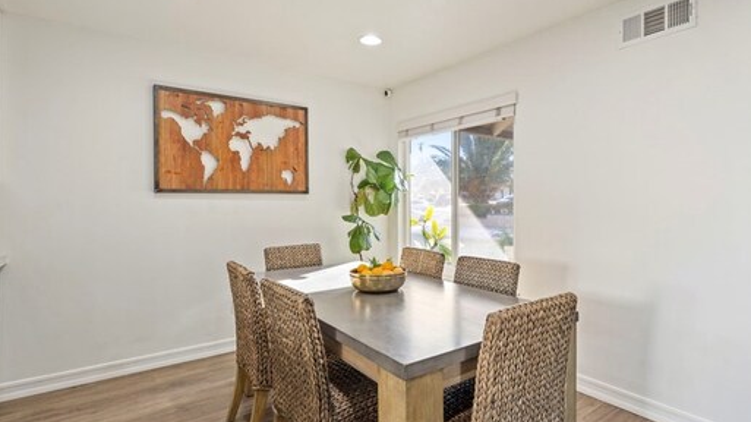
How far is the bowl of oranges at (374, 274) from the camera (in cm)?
227.7
